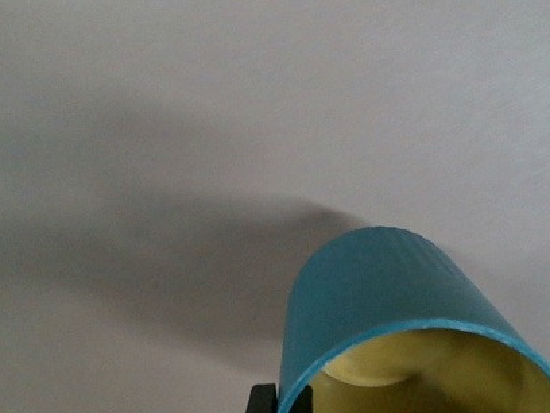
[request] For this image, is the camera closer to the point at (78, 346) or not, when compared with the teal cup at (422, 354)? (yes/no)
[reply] No
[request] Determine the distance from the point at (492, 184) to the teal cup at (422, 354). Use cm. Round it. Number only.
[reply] 10
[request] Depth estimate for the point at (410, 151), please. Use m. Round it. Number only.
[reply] 0.26
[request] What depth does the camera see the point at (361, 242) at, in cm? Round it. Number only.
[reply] 19
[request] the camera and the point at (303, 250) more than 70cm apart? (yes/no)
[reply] No
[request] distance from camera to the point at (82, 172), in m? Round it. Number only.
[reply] 0.28
